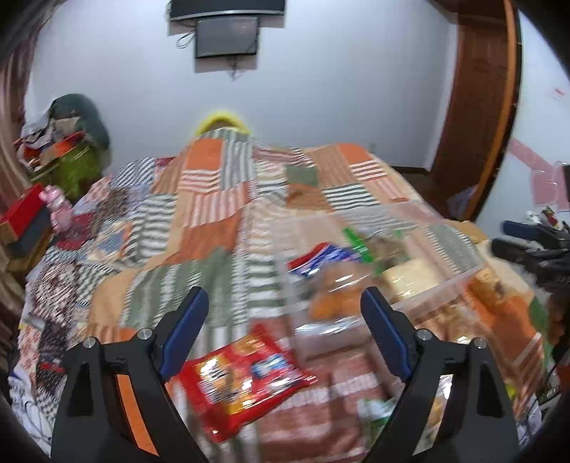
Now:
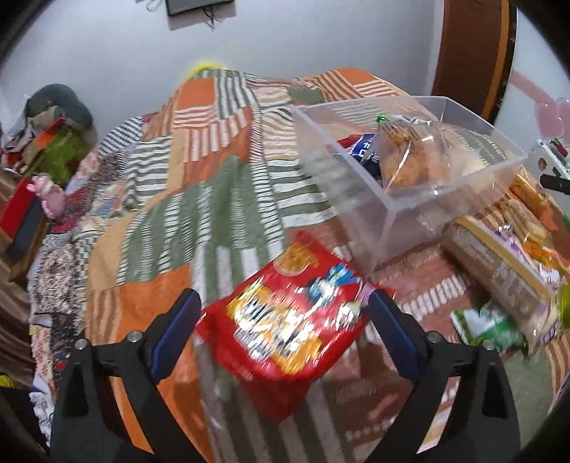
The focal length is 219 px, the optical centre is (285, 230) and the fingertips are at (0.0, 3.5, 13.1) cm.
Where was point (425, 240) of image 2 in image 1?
[352, 344]
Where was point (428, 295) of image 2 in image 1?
[345, 384]
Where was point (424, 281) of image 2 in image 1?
[344, 374]
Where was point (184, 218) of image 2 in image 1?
[176, 292]
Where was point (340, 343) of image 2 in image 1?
[267, 402]
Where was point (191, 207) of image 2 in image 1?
[183, 285]
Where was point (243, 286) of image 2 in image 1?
[210, 355]
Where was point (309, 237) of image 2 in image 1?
[263, 329]
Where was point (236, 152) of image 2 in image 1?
[225, 240]
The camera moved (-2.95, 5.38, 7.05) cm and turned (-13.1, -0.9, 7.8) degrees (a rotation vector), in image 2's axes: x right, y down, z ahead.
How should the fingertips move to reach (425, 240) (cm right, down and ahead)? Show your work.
In image 1: (352, 344)
Lens distortion: too large to triangulate
Depth by eye ≈ 15.7 cm
Right of the camera ≈ 11.8 cm
Down from the camera ≈ 0.8 cm
Offset = (right, down, depth) - fingertips = (11.8, 0.8, 15.7) - (0.0, 3.5, 13.1) = (11.8, -2.7, 2.6) cm
Would closing now pinch that exact spot? no
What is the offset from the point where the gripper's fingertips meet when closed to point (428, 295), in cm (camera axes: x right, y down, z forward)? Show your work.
In image 1: (345, 384)
Lens distortion: too large to triangulate
Depth by eye ≈ 13.7 cm
Right of the camera ≈ 11.0 cm
Down from the camera ≈ 5.0 cm
Offset = (right, down, depth) - fingertips = (11.0, 5.0, 13.7) - (0.0, 3.5, 13.1) = (11.0, 1.5, 0.6) cm
Would closing now pinch that exact spot? no
